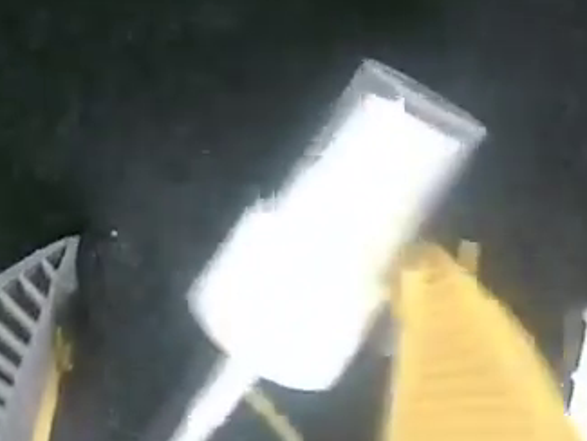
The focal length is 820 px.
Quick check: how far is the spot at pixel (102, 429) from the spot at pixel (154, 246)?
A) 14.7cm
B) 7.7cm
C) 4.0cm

C

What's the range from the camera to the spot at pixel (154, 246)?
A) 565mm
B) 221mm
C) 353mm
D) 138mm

D

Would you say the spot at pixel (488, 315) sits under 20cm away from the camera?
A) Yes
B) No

A

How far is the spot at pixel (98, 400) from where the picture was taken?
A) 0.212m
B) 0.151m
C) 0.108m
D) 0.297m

B

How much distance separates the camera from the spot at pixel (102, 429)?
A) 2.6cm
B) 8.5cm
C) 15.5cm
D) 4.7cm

C

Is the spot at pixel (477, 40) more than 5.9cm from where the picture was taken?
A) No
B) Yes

B

